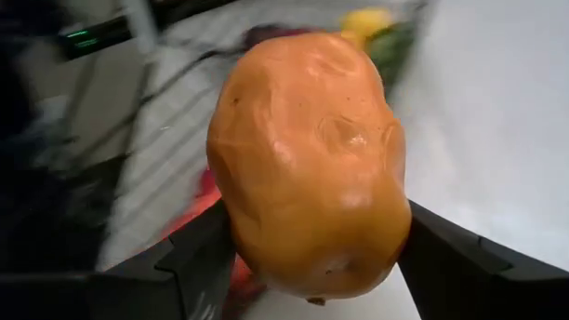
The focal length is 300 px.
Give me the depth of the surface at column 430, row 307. 7.8cm
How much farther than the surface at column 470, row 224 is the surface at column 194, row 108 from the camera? 20.6cm
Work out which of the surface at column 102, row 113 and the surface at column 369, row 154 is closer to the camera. the surface at column 369, row 154
